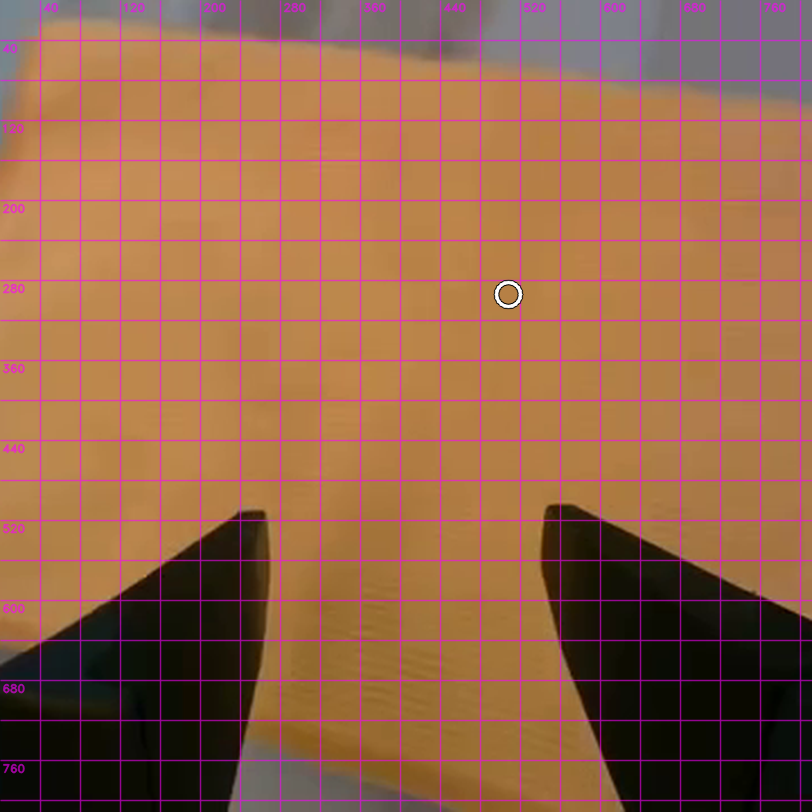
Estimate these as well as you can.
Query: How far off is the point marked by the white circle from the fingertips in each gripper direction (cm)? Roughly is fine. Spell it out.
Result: Three centimetres to the right, three centimetres up and six centimetres forward
